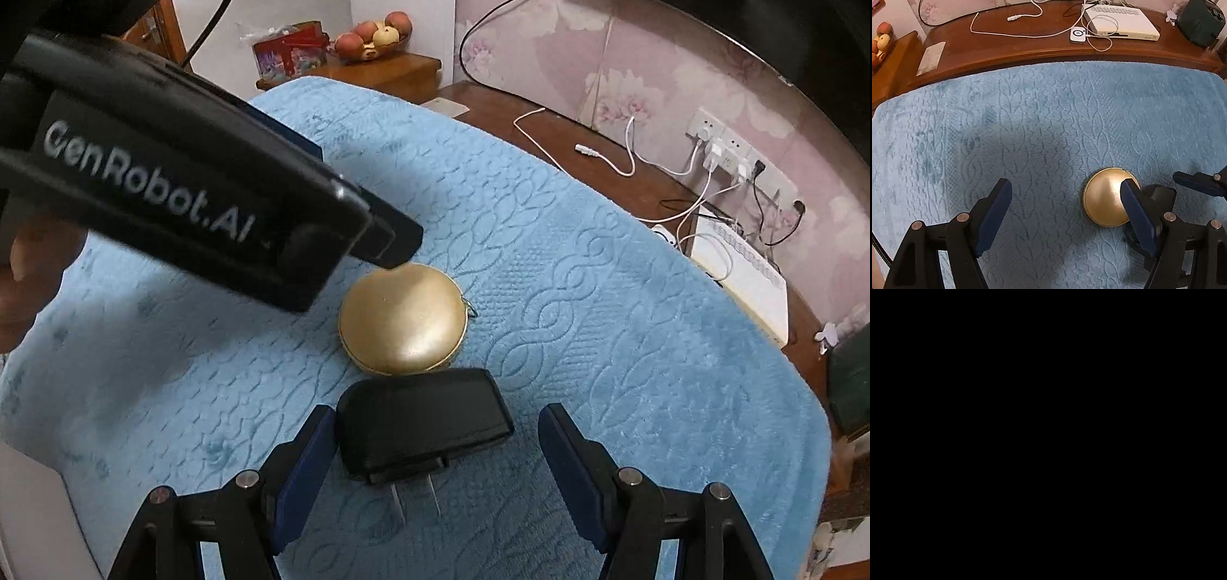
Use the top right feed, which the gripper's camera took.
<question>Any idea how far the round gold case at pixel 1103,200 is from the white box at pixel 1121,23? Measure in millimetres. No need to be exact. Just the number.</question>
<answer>738</answer>
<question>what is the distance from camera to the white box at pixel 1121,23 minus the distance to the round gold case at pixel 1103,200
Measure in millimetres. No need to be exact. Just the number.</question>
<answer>421</answer>
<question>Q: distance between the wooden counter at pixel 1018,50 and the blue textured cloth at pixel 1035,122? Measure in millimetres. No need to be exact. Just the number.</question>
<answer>518</answer>
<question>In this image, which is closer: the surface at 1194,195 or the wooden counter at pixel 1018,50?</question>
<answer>surface at 1194,195</answer>
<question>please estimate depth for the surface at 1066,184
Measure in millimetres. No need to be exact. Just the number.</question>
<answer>158</answer>
